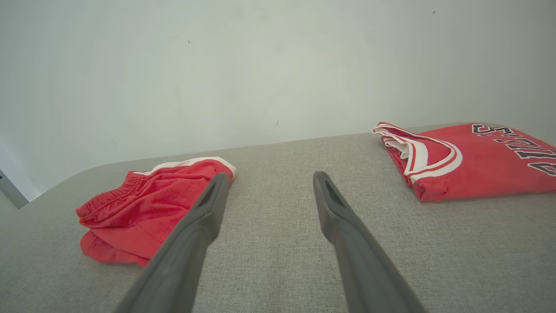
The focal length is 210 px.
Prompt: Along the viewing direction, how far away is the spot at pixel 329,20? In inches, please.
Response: 19.1 in, roughly.

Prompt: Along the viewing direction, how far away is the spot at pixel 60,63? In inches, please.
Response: 24.1 in, roughly.

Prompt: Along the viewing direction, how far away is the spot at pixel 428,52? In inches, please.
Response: 19.1 in, roughly.

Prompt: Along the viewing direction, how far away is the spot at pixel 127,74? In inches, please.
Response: 23.9 in, roughly.

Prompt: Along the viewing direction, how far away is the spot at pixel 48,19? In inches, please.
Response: 21.8 in, roughly.

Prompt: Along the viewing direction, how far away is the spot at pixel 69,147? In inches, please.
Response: 29.7 in, roughly.

